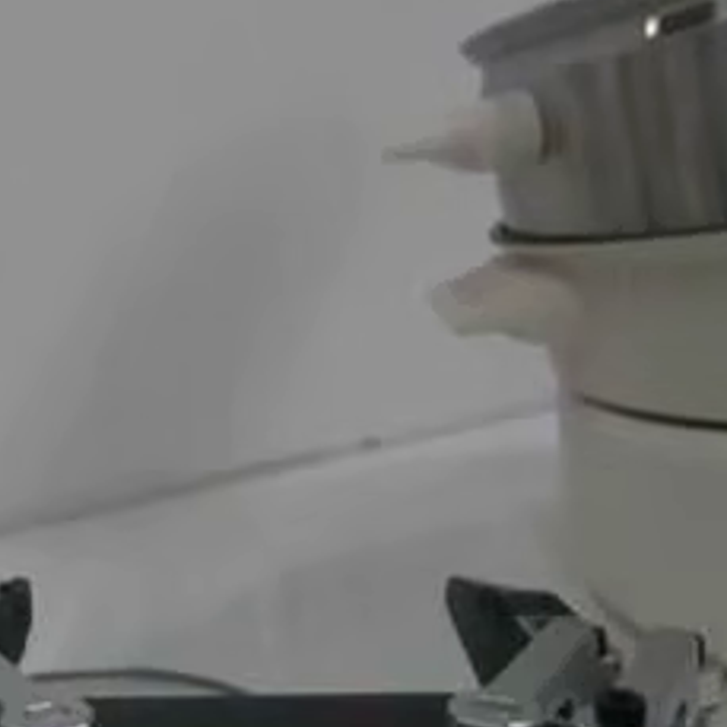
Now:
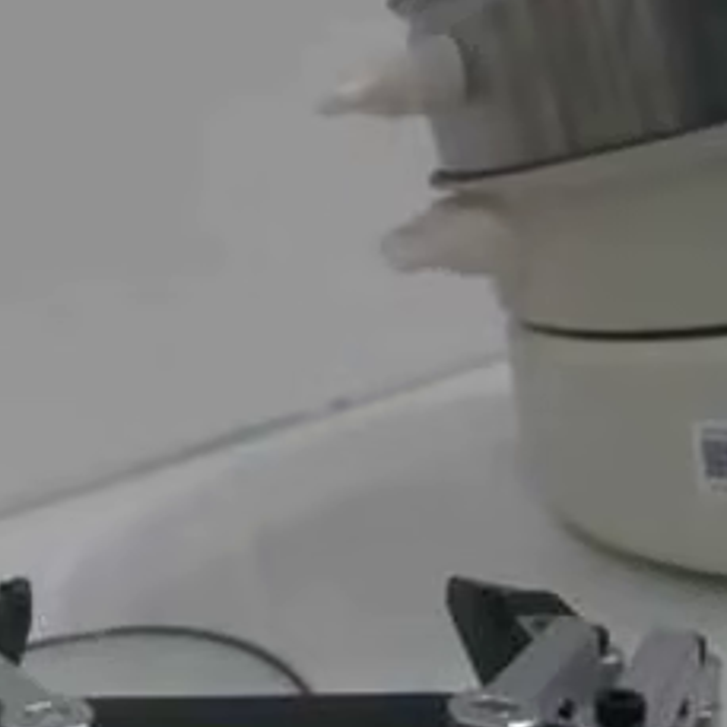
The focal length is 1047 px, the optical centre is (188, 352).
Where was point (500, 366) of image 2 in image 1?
[546, 426]
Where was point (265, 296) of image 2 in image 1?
[301, 332]
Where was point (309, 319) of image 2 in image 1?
[344, 358]
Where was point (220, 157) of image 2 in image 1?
[266, 187]
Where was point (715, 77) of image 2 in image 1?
out of view
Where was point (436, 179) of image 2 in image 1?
[498, 234]
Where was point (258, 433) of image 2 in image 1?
[283, 470]
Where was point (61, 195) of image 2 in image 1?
[102, 214]
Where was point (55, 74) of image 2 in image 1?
[105, 92]
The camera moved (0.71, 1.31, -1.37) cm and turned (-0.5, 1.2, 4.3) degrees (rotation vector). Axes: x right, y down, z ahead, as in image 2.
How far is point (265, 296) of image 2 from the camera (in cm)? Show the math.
Same point in image 1: (301, 332)
Lens distortion: small
With the camera's turn undone = (301, 332) rotated by (0.5, -1.2, -4.3) degrees = (277, 315)
Disparity in y = 315 - 296 = 19 px
Pixels from centre = 315 - 352 = -37 px
Depth = (focal length · move down - pixels from centre · move ahead) / disparity = (1047 · 1.31 - (-37) · (-1.37)) / 19 = (1371.57 - 50.69) / 19 = 1320.88 / 19 = 69.5 cm
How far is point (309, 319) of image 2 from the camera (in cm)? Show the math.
Same point in image 1: (344, 358)
Lens distortion: small
With the camera's turn undone = (344, 358) rotated by (0.5, -1.2, -4.3) degrees = (321, 338)
Disparity in y = 338 - 319 = 19 px
Pixels from centre = 338 - 352 = -14 px
Depth = (focal length · move down - pixels from centre · move ahead) / disparity = (1047 · 1.31 - (-14) · (-1.37)) / 19 = (1371.57 - 19.18) / 19 = 1352.39 / 19 = 71.2 cm
